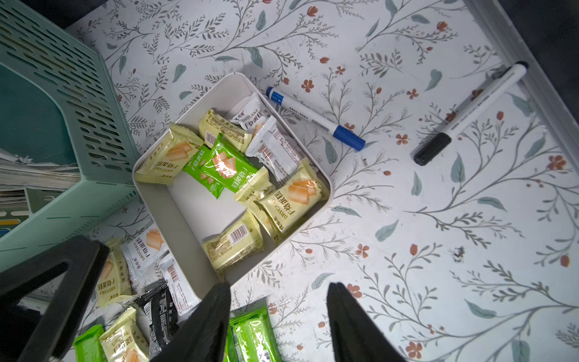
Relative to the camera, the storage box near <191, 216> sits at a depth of 29 cm.
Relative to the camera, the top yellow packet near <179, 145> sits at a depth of 25 cm.
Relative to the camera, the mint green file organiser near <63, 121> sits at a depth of 24 cm.
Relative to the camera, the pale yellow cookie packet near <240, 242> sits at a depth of 25 cm.
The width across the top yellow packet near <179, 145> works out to 4 cm.
